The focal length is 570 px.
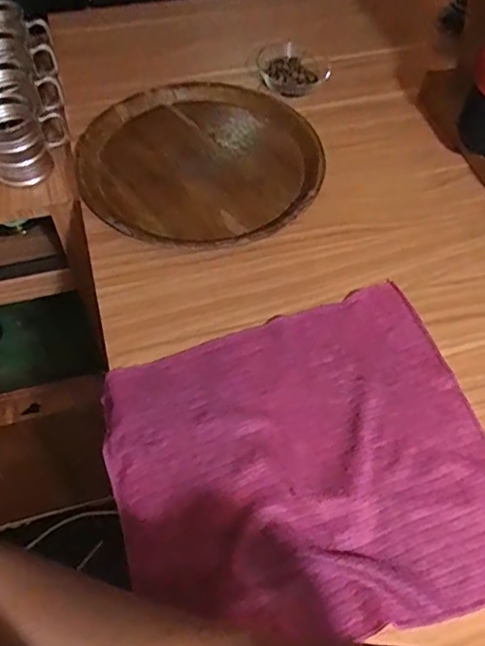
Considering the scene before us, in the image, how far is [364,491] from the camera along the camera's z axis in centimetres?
47.3

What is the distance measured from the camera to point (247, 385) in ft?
1.74

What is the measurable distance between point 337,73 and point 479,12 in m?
0.19

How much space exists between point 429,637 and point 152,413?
0.932ft

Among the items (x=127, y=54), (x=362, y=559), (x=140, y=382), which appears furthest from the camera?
(x=127, y=54)

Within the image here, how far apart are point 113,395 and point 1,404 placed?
0.60m

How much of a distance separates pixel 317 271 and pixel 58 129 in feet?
1.23

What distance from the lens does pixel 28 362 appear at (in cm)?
112.0

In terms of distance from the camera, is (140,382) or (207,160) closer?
(140,382)

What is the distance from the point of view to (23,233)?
858 millimetres

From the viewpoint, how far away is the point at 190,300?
0.58m

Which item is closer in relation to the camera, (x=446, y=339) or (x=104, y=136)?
(x=446, y=339)

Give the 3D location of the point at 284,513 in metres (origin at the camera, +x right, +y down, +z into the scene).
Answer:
(0.035, 0.157, 0.464)

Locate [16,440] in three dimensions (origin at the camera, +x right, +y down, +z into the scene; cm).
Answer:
(-43.7, 22.8, 109.0)

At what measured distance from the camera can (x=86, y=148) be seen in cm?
70.6

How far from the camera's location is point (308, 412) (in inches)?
20.22

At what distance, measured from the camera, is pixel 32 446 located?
112.2 cm

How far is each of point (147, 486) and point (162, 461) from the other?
2.5 cm

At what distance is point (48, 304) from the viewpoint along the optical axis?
1049mm

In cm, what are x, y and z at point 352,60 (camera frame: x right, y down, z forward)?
(15.8, -37.5, 81.8)

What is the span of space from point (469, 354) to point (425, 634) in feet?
0.85

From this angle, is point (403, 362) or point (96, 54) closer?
point (403, 362)

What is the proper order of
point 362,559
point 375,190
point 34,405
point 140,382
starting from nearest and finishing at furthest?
point 362,559 < point 140,382 < point 375,190 < point 34,405
